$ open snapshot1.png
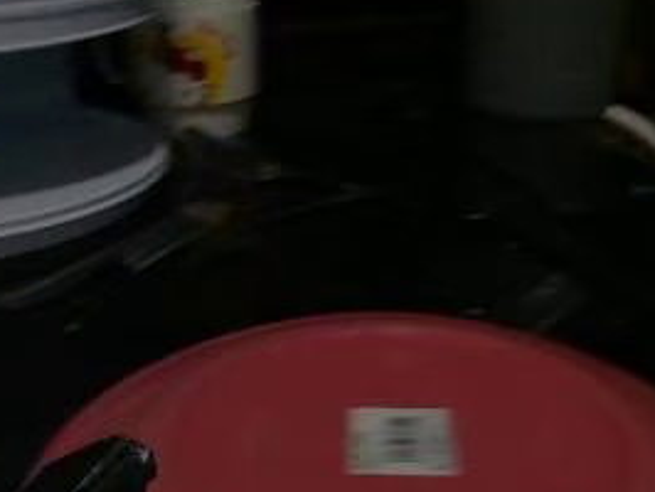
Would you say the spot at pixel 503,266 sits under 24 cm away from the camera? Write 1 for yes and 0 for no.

0

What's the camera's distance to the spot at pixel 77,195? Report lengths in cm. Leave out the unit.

50.4

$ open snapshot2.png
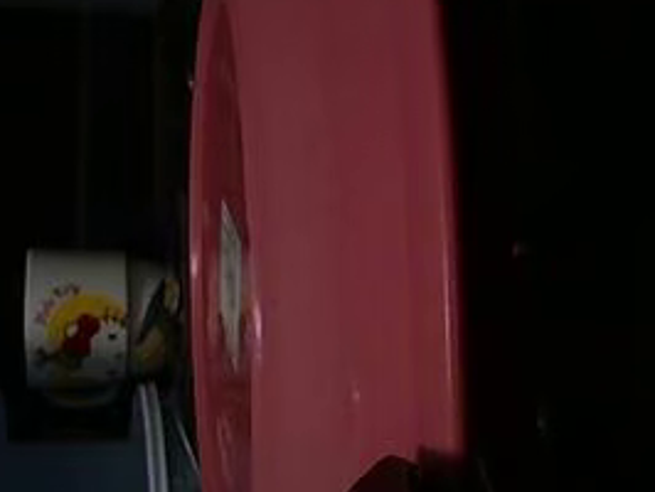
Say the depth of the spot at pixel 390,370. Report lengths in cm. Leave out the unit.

11.3

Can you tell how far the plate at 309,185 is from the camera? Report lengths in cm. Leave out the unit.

14.6

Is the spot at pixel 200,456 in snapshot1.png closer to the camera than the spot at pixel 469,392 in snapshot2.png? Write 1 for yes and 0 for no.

0

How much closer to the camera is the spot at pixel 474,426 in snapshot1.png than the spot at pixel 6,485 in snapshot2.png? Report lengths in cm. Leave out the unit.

13.9

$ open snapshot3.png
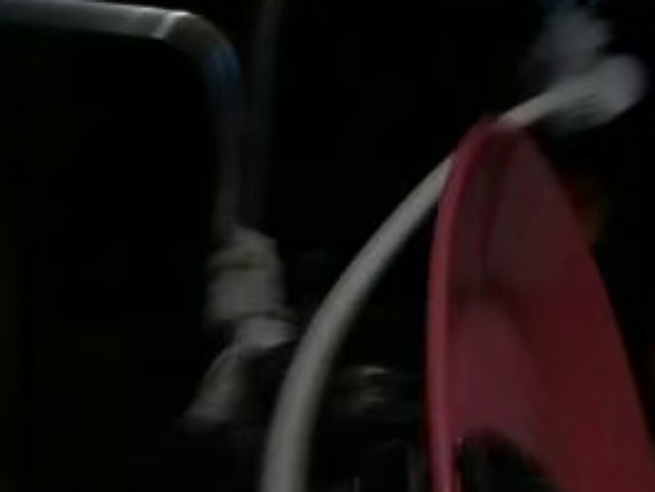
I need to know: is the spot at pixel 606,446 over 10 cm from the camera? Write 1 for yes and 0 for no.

1

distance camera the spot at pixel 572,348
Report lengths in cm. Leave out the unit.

21.9

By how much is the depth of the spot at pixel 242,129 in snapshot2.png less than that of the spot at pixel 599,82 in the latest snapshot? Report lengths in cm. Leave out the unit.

23.5

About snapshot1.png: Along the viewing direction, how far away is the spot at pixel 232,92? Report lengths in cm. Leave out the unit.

65.1

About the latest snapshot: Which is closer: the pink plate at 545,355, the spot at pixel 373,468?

spot at pixel 373,468

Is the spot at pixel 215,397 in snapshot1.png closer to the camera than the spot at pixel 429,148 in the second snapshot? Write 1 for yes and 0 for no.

0

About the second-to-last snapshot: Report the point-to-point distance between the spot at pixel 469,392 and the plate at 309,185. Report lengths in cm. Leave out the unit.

5.4

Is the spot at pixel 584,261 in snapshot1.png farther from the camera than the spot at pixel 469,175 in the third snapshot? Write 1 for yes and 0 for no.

1

